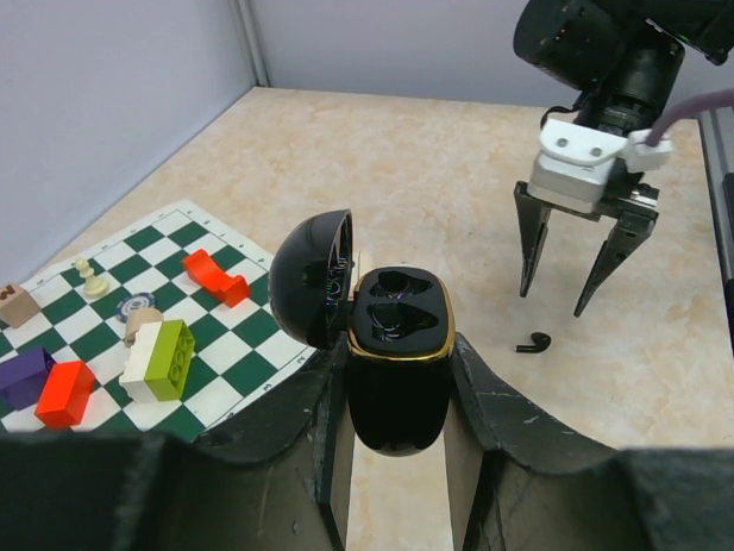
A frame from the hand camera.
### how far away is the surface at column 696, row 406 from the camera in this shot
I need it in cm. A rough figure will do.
The camera is 38 cm from the surface at column 696, row 406.

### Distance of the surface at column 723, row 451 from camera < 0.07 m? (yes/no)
yes

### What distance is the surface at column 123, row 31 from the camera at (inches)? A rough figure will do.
Roughly 27 in.

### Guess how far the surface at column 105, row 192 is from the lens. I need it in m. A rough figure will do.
0.71 m.

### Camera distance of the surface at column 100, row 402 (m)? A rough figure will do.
Its depth is about 0.45 m.

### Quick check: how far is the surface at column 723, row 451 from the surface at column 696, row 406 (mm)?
425 mm

